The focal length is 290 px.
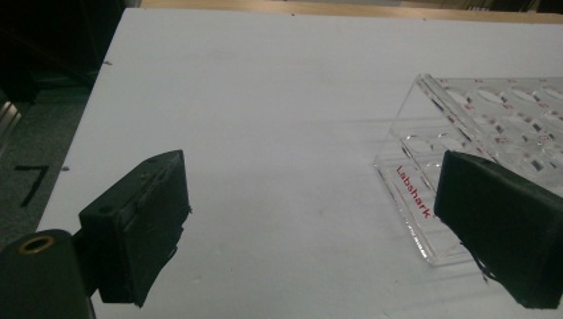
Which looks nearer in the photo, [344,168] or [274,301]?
[274,301]

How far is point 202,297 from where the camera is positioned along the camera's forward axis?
13.7cm

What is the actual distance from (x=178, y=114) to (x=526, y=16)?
686 millimetres

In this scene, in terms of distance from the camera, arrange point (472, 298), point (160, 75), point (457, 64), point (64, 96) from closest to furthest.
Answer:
point (472, 298) < point (160, 75) < point (457, 64) < point (64, 96)

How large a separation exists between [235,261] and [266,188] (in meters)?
0.05

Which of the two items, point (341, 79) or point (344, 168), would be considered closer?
point (344, 168)

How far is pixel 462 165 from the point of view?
0.09 m

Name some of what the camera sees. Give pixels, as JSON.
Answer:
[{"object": "clear rack", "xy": [478, 126]}]

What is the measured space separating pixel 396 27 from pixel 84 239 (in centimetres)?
43.5

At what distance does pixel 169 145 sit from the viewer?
0.20 m

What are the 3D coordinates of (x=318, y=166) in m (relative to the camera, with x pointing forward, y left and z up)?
(0.203, -0.026, -0.005)

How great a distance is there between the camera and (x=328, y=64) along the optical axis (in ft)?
0.99

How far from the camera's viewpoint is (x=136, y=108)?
0.726ft

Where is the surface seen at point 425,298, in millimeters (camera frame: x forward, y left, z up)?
(149, -75, -72)

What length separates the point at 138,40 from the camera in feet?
0.95

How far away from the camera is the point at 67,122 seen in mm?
1050

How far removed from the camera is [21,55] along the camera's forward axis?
1.02 meters

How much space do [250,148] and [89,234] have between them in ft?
0.49
